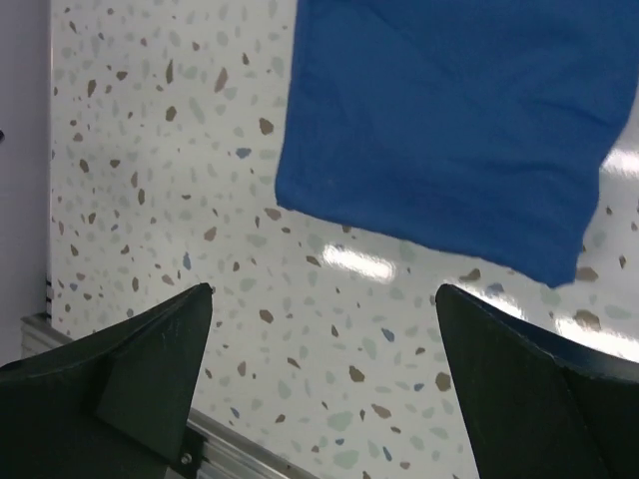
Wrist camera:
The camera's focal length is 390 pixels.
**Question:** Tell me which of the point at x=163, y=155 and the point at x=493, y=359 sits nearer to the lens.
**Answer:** point at x=493, y=359

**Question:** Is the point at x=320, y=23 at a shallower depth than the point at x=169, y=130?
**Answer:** yes

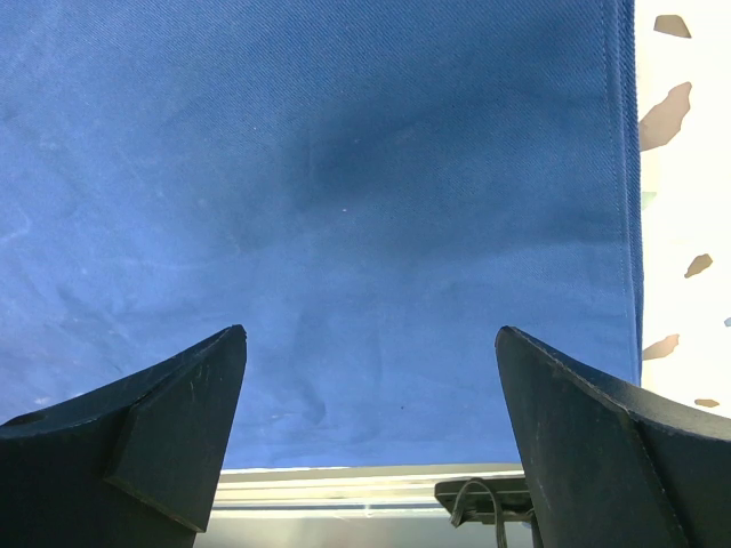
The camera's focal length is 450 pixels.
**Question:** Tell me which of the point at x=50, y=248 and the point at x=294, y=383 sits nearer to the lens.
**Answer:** point at x=50, y=248

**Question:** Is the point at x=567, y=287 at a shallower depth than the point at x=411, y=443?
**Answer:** yes

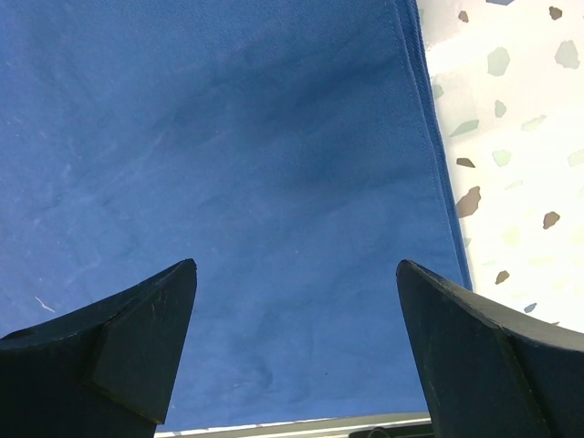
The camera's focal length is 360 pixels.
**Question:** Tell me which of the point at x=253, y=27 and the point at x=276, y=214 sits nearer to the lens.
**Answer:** point at x=253, y=27

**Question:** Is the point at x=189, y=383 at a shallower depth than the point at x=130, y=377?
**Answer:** no

